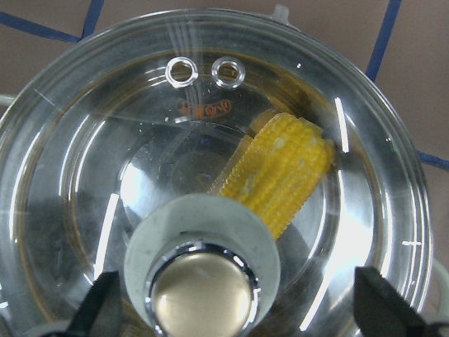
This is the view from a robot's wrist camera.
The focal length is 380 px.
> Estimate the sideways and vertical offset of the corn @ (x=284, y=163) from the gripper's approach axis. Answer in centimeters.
3.7 to the right / 3.5 up
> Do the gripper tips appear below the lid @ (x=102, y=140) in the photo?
yes
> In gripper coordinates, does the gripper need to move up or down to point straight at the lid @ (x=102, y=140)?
up
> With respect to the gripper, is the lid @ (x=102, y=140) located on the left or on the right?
left
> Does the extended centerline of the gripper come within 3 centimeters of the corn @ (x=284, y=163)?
no
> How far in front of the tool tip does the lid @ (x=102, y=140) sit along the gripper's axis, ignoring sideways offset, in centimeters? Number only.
10.4
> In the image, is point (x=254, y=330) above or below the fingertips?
below
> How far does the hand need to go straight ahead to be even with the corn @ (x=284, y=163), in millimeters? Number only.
87
